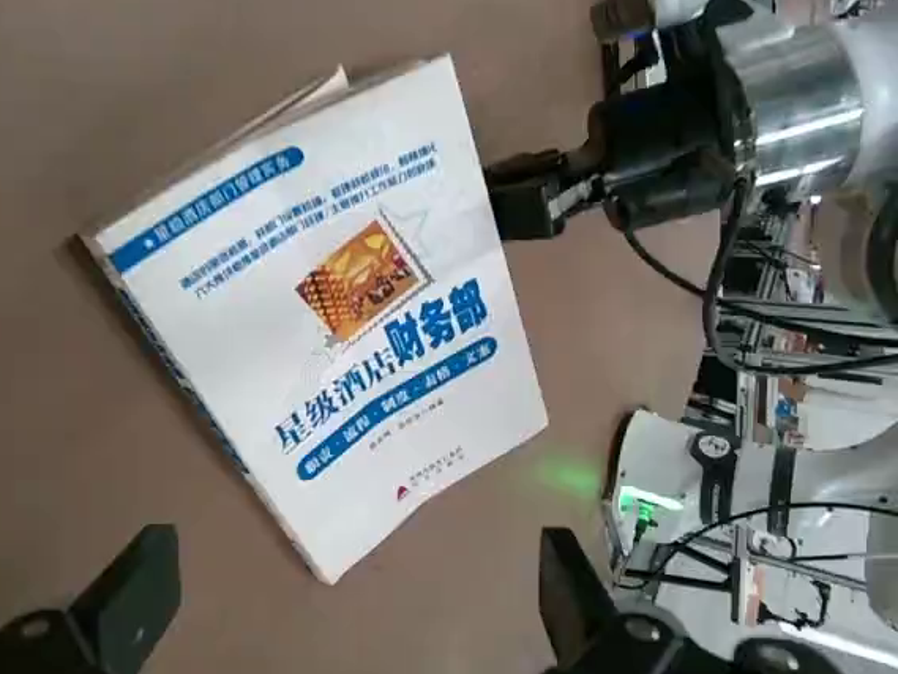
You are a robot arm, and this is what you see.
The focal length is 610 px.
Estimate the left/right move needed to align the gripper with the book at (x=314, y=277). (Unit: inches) That's 1.2 inches to the left.
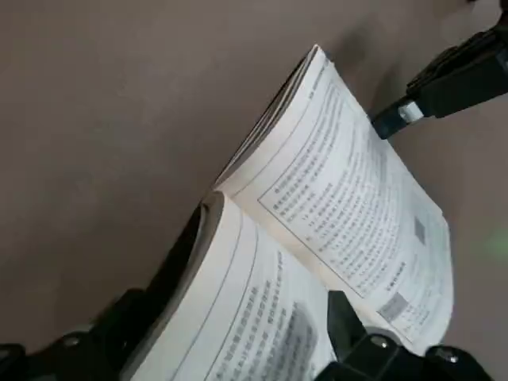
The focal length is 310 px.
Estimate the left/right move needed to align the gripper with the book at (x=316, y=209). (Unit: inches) That's 1.8 inches to the right.
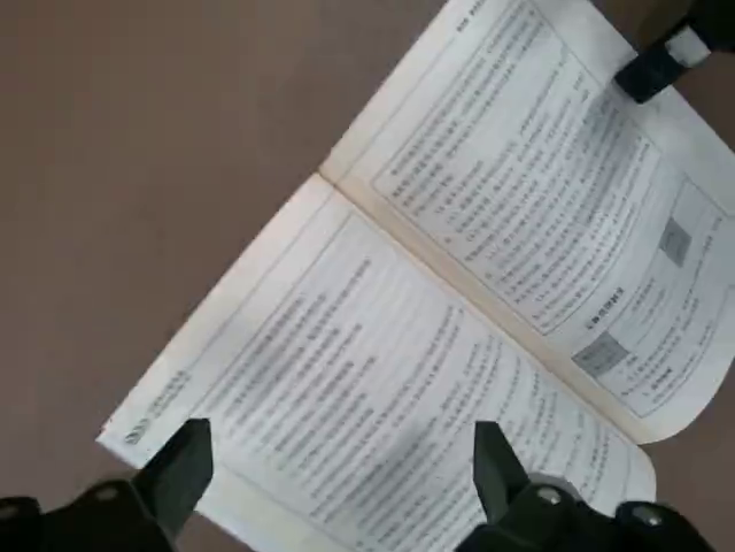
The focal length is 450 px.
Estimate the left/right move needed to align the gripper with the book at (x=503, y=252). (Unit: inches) That's 2.8 inches to the right.
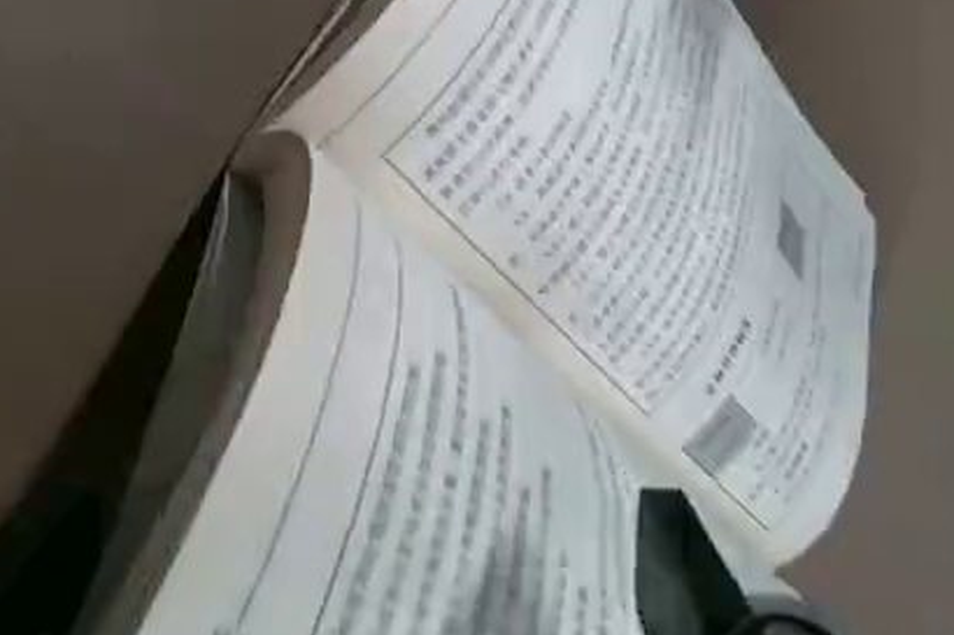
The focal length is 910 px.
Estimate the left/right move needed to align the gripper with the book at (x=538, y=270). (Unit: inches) That's 1.4 inches to the right.
